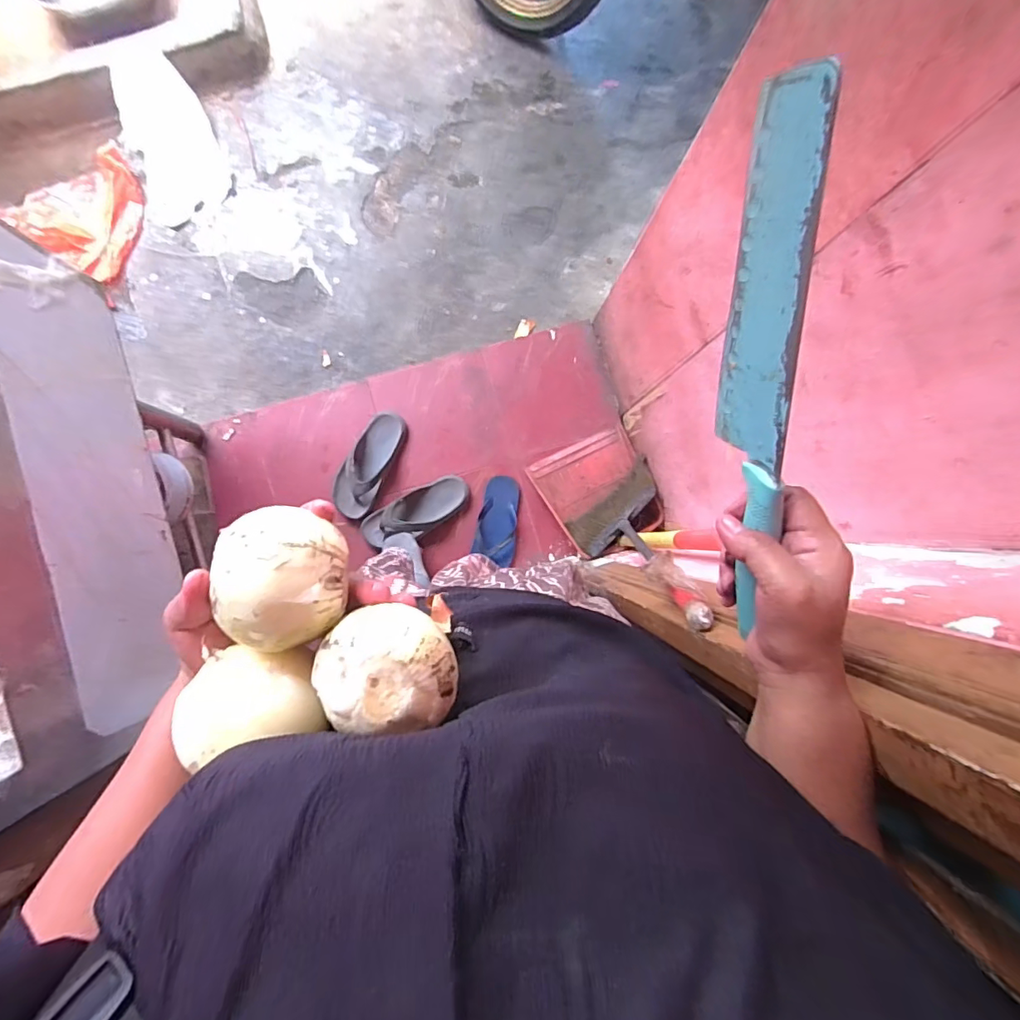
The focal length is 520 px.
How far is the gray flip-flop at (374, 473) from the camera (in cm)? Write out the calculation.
Edge pixels: (394, 413), (344, 517)
Actual size across the view ≈ 28.6 cm
Apparent size = sqrt((394 - 344)^2 + (517 - 413)^2) = 115 px
Depth = focal length * actual size / apparent size = 520 * 28.6 / 115 = 129.3 cm
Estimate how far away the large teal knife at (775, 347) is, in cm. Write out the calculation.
Edge pixels: (815, 61), (742, 637)
Actual size across the view ≈ 32.3 cm
Apparent size = sqrt((815 - 742)^2 + (637 - 61)^2) = 581 px
Depth = focal length * actual size / apparent size = 520 * 32.3 / 581 = 28.9 cm
